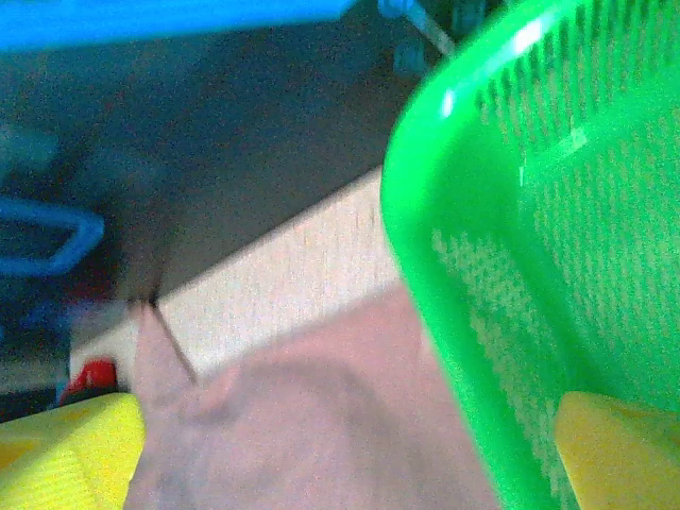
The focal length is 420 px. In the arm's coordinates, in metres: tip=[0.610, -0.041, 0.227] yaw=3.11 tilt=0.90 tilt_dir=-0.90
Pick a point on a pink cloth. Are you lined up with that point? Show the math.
Pink cloth: at (319, 425)
Going straight down, the gripper lands at: (534, 369)
Gap right in the image ≈ -0.201 m
Gap up in the image ≈ -0.060 m
Image right, in the arm's axes = (cos(yaw), sin(yaw)) = (cos(3.11), sin(3.11)) = (-1.000, 0.032)
Image up, in the arm's axes = (-sin(yaw), cos(yaw)) = (-0.032, -1.000)
Move = gap right · image right + gap up · image up = -0.201 · (-1.000, 0.032) + (-0.060) · (-0.032, -1.000) = (0.203, 0.054) m
New position = tip + move = (0.610, -0.041) + (0.203, 0.054) = (0.813, 0.013) m
Length of the move = √(0.203² + 0.054²) = 0.210 m
Lined up (within 0.02 m)? 0.210 ≥ 0.02, so no
